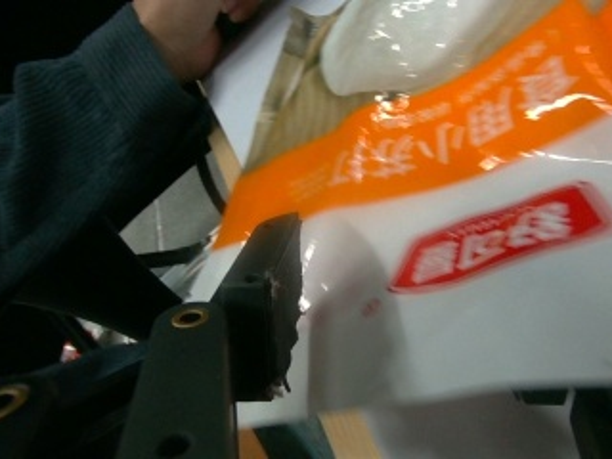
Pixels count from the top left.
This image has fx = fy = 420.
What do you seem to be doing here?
Handling a packet of baking soda
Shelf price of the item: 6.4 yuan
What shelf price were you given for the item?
6.4 yuan
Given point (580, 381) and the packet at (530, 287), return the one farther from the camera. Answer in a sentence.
Of point (580, 381) and the packet at (530, 287), the more remote from the camera is the packet at (530, 287).
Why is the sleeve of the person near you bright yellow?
The sleeve isn't bright yellow; it's a dark blue-green.
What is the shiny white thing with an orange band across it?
A baking soda packet
